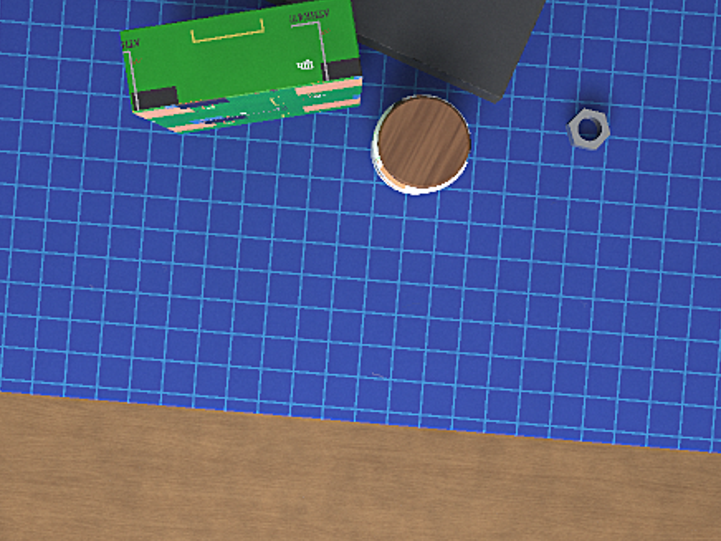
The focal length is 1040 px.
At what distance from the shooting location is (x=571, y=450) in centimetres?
169.5

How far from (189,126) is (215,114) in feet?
0.21

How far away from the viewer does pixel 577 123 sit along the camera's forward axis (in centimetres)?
89.3

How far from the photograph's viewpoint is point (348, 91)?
2.560 feet

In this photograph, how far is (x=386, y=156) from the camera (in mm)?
802

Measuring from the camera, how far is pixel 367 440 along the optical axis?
1.69 meters

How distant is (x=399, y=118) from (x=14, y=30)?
0.36 meters

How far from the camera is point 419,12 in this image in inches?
33.87

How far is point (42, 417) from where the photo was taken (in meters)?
1.68

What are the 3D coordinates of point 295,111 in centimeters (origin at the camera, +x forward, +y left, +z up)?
(86.7, 5.5, 13.4)

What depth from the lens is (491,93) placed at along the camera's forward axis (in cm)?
86.5

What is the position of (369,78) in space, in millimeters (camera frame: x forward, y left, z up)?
(905, -8, 169)

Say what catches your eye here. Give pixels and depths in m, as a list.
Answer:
- nut (599, 124): 0.899 m
- jar (420, 144): 0.802 m
